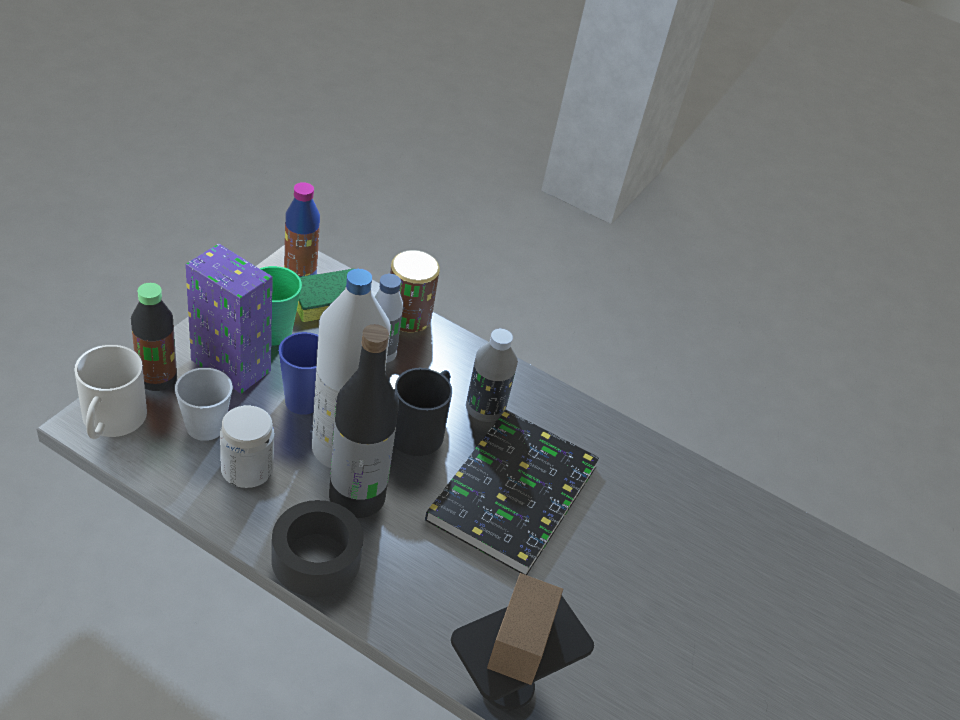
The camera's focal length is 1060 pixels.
> Say which is more distant from the camera: the bottle at pixel (302, 232) or the mug at pixel (113, 403). Answer in JSON.
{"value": "bottle"}
> I want to know how far the mug at pixel (113, 403) is from the cup at pixel (203, 394). In m, please. Answer in JSON.
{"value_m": 0.12}
> hey which is further back, the cup at pixel (203, 394) or the spot at (225, 184)
Answer in JSON.
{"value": "spot at (225, 184)"}
